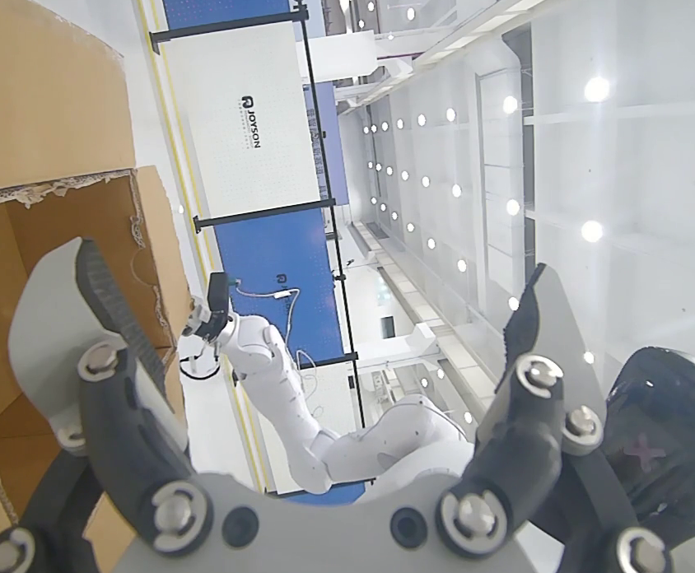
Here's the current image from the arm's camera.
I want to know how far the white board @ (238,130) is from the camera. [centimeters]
253.4 centimeters

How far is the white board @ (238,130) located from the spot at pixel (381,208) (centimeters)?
696.4 centimeters

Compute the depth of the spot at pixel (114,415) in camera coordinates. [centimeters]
8.2 centimeters

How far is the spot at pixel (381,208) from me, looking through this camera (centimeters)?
927.9 centimeters

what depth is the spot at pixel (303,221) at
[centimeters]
279.8 centimeters

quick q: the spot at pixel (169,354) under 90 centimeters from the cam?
Yes

